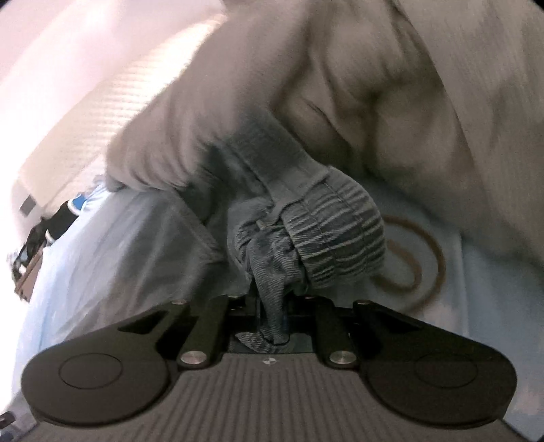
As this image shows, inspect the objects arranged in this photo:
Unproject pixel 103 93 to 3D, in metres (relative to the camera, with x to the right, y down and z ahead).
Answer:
(-0.960, -0.769, 1.030)

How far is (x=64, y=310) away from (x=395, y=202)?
691 millimetres

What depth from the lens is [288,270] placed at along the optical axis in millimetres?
115

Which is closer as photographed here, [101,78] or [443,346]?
[443,346]

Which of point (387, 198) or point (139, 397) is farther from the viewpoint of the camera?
point (387, 198)

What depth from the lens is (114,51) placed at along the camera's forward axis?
37.96 inches

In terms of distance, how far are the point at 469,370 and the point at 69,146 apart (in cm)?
168.7

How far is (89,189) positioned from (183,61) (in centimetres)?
93.2

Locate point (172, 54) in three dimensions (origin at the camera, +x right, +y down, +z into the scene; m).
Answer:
(-0.577, -1.001, 1.098)

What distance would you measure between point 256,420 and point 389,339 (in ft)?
0.15

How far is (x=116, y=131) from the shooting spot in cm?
115.1

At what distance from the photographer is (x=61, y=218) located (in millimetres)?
1028

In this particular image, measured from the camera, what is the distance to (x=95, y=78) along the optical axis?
995mm

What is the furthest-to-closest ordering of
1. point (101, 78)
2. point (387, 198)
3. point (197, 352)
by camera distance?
1. point (101, 78)
2. point (387, 198)
3. point (197, 352)

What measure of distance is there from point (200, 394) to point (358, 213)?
103mm

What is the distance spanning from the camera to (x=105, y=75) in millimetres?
1018

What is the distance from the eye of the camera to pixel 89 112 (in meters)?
1.03

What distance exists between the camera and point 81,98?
1007 mm

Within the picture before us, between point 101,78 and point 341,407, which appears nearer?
point 341,407

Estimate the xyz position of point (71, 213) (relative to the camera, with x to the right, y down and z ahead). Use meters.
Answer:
(-1.076, -0.088, 1.026)

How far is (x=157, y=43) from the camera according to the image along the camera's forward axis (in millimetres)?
1060

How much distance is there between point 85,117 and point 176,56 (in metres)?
0.62

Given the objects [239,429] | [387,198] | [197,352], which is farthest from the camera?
[387,198]
